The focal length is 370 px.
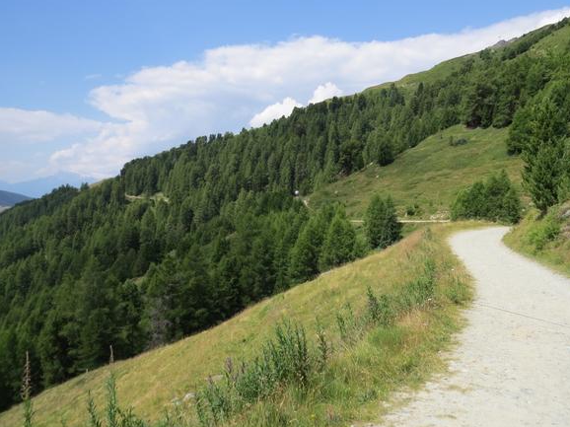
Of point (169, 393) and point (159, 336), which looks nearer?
point (169, 393)

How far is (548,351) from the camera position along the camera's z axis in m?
7.10

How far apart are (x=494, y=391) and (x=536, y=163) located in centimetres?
2151

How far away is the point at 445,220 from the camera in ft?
196

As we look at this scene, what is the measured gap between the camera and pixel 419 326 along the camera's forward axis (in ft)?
25.9

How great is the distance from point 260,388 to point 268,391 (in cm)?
13

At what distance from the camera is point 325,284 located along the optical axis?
985 inches

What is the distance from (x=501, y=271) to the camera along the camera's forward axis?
1555 centimetres

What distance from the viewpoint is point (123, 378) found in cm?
2771

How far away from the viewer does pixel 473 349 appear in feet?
23.8

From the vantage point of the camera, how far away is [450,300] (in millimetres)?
10804

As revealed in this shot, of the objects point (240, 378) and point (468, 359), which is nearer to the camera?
point (240, 378)

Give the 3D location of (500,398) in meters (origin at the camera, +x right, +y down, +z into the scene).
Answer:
(3.09, 2.66, 5.33)

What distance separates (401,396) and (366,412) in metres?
0.77

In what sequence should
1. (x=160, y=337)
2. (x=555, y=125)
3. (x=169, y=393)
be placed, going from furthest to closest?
(x=160, y=337), (x=555, y=125), (x=169, y=393)

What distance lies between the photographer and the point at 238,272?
66.7 metres

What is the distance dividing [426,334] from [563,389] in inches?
94.7

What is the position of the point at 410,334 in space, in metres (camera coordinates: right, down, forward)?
(2.53, 2.44, 7.46)

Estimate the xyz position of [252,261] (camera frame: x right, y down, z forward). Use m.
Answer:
(-5.89, 8.91, 68.05)

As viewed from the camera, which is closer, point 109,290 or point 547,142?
point 547,142

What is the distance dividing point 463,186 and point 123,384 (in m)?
64.1

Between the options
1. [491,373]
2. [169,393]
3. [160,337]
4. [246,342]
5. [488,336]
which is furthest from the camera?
[160,337]

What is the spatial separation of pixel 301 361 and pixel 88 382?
35.0 m
